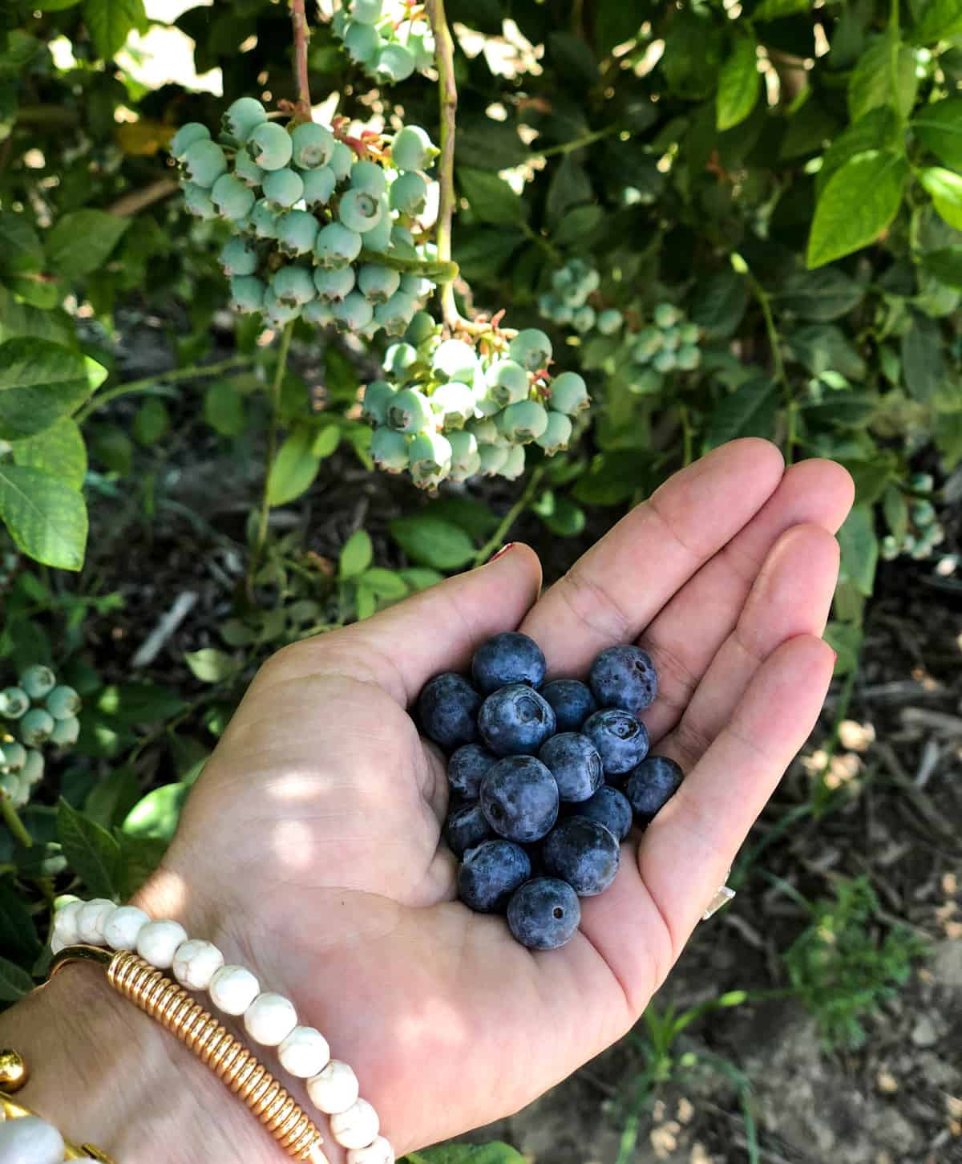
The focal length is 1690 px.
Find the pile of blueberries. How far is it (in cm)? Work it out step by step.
Pixel: (544, 780)
Opposite edges: (535, 642), (535, 947)
Size in pixels = 947 - 642 = 305 px
Physical size ≈ 6.1 cm
Depth = focal length * physical size / size in pixels = 1690 * 6.1 / 305 = 33.8 cm
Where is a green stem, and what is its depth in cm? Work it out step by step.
Pixel: (271, 451)
Opposite edges: (250, 590), (292, 320)
Size in pixels = sqrt((292 - 250)^2 + (590 - 320)^2) = 273 px
Physical size ≈ 6.4 cm
Depth = focal length * physical size / size in pixels = 1690 * 6.4 / 273 = 39.6 cm
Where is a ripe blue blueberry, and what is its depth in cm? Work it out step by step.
Pixel: (520, 799)
Opposite edges: (508, 756), (531, 841)
Size in pixels = sqrt((531 - 508)^2 + (841 - 756)^2) = 88 px
Physical size ≈ 1.7 cm
Depth = focal length * physical size / size in pixels = 1690 * 1.7 / 88 = 32.6 cm
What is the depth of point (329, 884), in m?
0.304
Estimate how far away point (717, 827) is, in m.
0.318
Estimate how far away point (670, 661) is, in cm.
36.2
